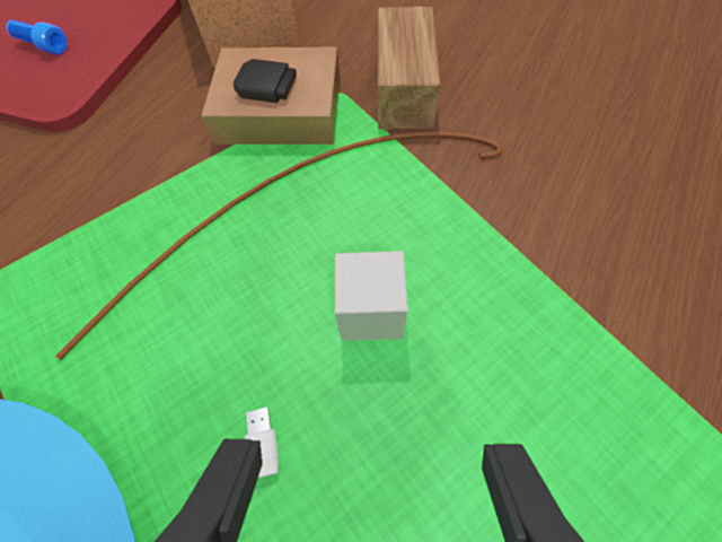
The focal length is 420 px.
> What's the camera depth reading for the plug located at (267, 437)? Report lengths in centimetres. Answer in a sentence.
The plug located at (267, 437) sits about 22.7 centimeters away.
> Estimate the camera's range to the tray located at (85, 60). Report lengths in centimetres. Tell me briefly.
About 39.5 centimeters.
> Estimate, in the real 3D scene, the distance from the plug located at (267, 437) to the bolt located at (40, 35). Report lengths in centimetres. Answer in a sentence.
They're about 41.8 centimeters apart.
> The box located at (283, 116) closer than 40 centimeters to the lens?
Yes
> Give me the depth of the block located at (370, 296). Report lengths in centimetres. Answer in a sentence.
The camera is 22.4 centimeters from the block located at (370, 296).
